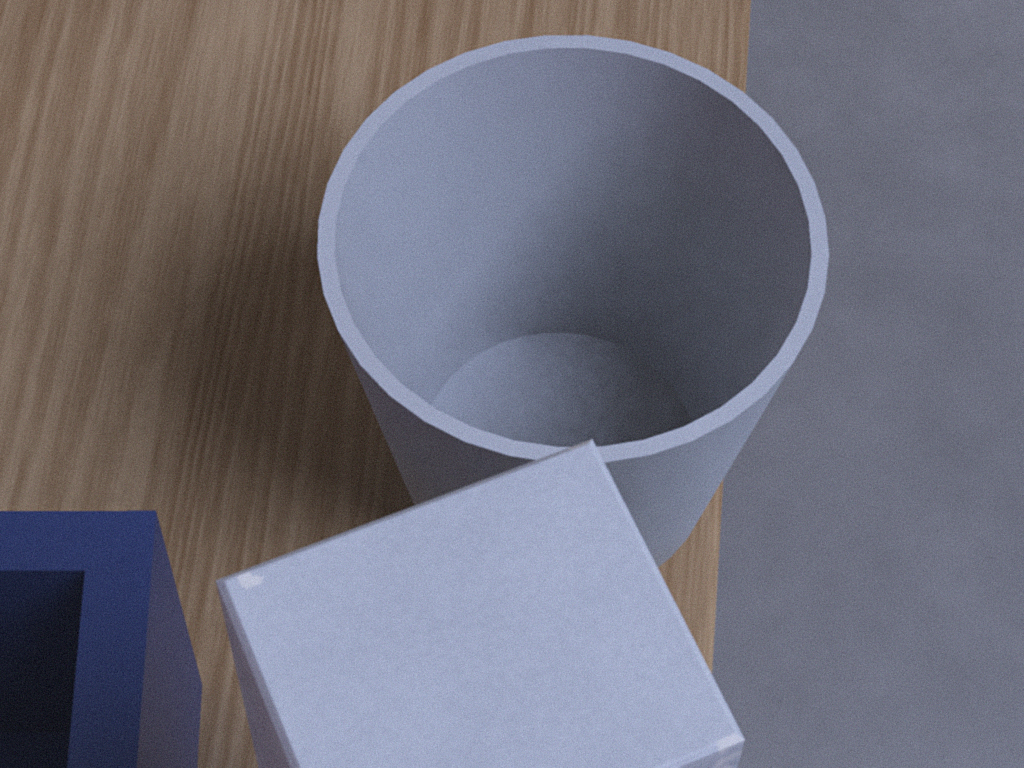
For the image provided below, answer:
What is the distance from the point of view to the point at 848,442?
1.371 m

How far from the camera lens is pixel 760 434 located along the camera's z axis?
1.373m

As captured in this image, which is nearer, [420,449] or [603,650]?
[603,650]

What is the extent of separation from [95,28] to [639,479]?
8.01 inches

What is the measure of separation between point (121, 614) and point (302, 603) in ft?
0.458

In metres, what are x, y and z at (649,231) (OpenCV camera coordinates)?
(0.027, -0.030, 0.458)

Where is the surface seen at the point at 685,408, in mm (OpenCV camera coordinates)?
(36, 5, 480)

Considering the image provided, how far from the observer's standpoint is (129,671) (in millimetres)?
373

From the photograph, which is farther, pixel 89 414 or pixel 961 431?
pixel 961 431

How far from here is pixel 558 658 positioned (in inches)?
9.56

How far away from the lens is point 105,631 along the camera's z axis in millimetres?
377

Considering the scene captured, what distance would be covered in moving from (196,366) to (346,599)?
248 mm

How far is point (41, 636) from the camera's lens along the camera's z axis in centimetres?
40.5

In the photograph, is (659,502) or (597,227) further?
(597,227)

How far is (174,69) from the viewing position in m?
0.526

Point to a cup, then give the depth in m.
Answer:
[572, 269], 0.473 m

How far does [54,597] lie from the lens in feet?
1.283
